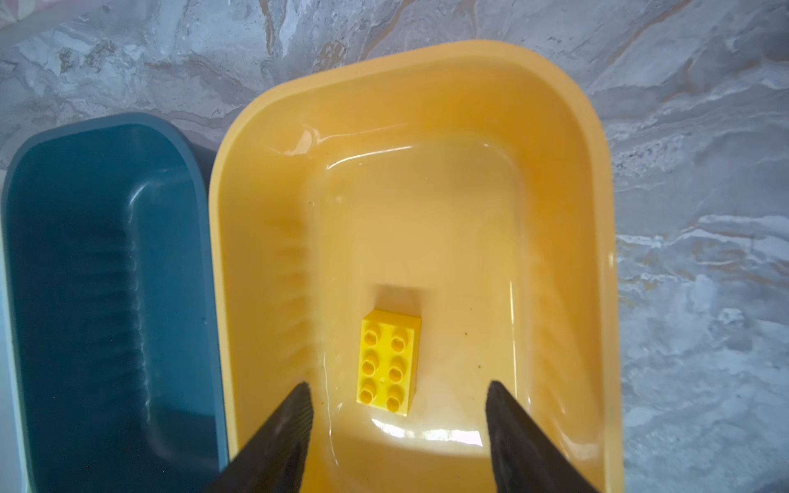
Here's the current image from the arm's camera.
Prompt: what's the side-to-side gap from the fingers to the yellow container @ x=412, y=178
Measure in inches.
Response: 0.5 inches to the right

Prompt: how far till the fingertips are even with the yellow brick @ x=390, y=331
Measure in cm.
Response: About 5.6 centimeters

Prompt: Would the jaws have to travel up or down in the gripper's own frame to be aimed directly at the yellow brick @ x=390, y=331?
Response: Down

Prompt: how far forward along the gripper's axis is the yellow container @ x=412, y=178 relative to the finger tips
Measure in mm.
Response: About 105 millimeters

